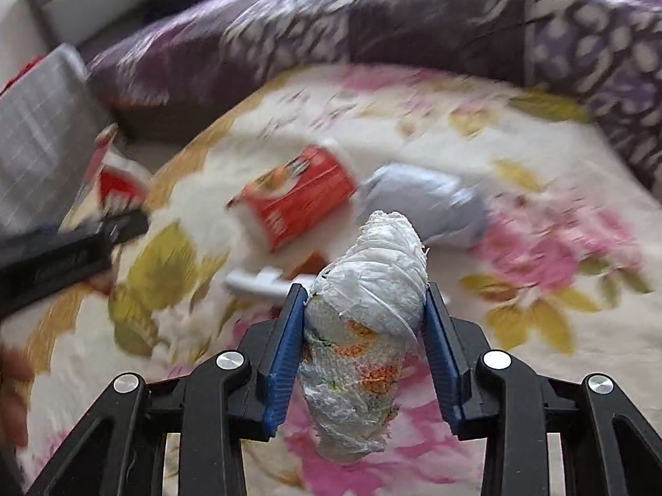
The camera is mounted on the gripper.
Q: The grey paper wad is the goal; which way does the crumpled white plastic bag at x=371, y=309 move relative to the camera: farther or closer?
[a] closer
[b] farther
A: b
Q: Which way does the red cup need to move relative to the camera to reach the crumpled white plastic bag at x=371, y=309, farther or closer?
[a] closer
[b] farther
A: a
Q: Is the red cup thinner than 1 in across?
[a] No
[b] Yes
A: a
